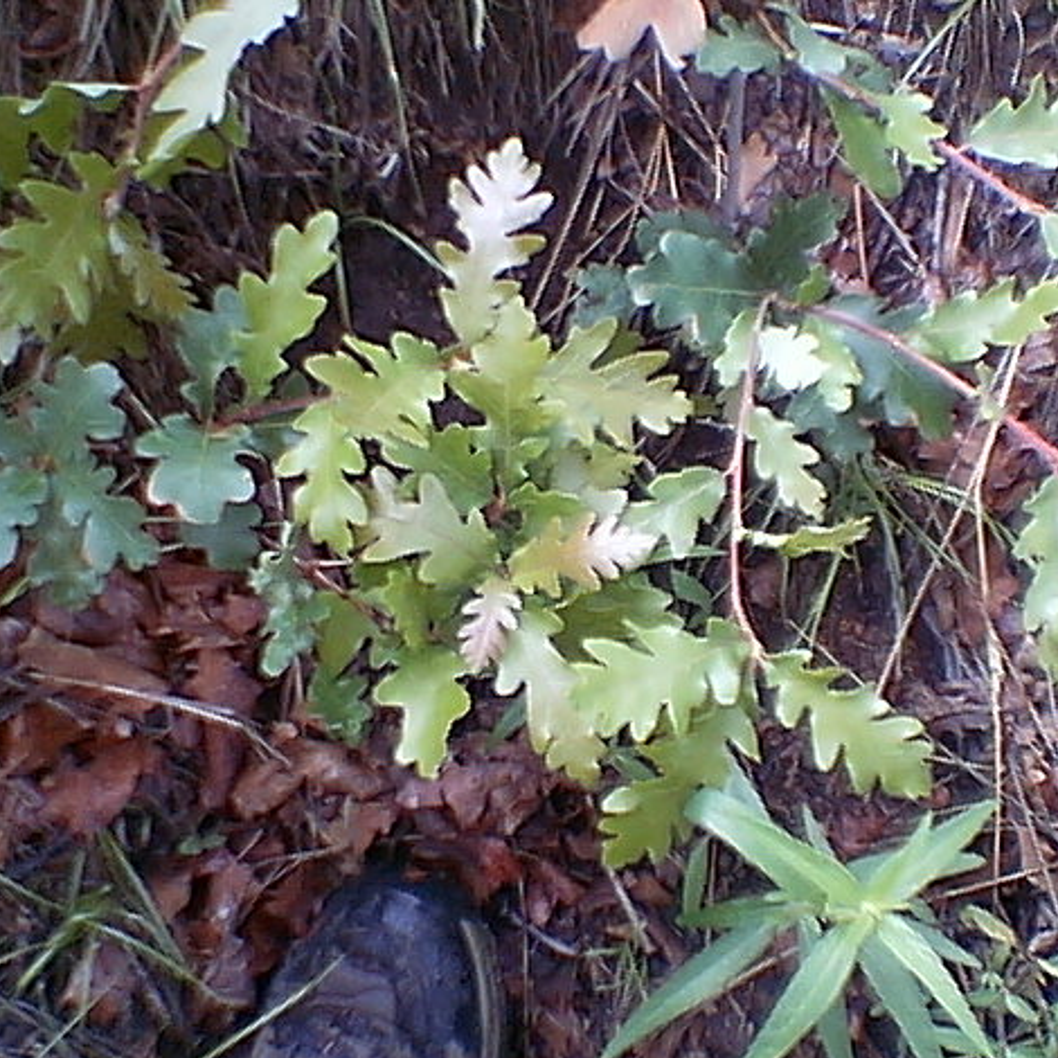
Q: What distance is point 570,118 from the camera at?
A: Approximately 912 mm.
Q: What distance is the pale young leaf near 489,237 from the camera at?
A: Approximately 778 mm.
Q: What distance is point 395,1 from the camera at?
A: Approximately 862 mm.
